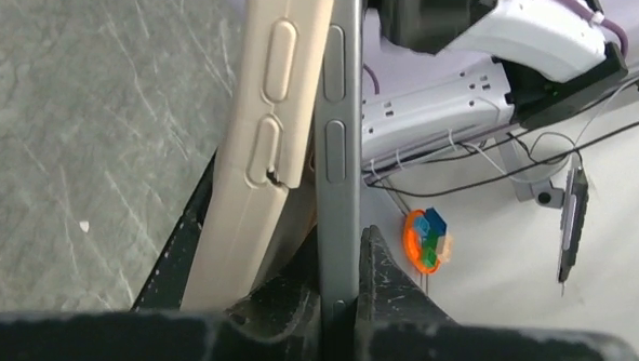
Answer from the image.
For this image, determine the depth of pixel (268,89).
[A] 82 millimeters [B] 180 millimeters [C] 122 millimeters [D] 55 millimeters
[A]
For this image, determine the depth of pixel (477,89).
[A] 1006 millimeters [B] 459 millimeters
[B]
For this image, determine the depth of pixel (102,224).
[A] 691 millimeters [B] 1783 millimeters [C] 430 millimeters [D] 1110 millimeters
[C]
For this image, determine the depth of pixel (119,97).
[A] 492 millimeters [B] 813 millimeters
[A]
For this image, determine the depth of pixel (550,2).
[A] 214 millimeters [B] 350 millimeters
[B]
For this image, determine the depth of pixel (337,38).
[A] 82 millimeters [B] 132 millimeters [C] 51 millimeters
[A]
